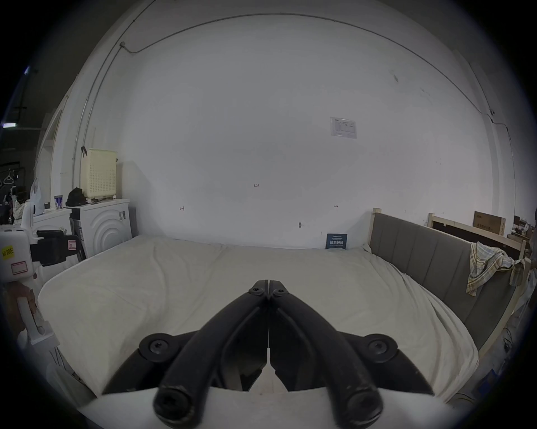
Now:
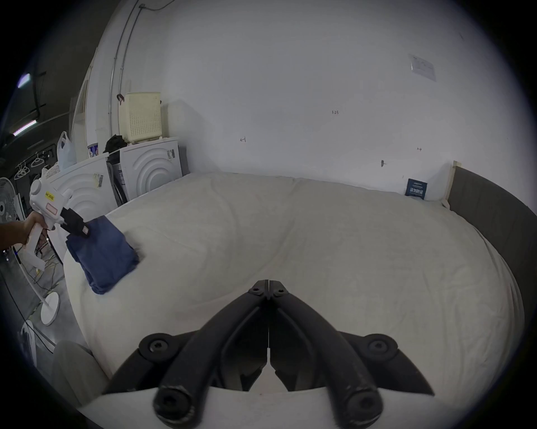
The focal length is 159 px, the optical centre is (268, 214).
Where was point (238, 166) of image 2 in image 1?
[179, 232]
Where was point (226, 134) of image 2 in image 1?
[169, 202]
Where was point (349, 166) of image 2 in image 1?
[270, 231]
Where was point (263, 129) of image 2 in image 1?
[197, 201]
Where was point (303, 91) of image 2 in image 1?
[231, 167]
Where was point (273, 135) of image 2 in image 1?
[206, 206]
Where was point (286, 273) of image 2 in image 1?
[193, 325]
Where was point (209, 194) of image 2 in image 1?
[150, 262]
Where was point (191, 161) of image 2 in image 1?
[140, 223]
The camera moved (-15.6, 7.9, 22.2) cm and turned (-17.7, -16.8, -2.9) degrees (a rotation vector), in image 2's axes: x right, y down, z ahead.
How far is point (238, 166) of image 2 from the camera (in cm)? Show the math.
Same point in image 1: (179, 232)
Lens distortion: too large to triangulate
Estimated depth ≈ 119.1 cm
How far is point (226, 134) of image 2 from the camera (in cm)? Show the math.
Same point in image 1: (169, 202)
Lens distortion: too large to triangulate
Estimated depth ≈ 110.7 cm
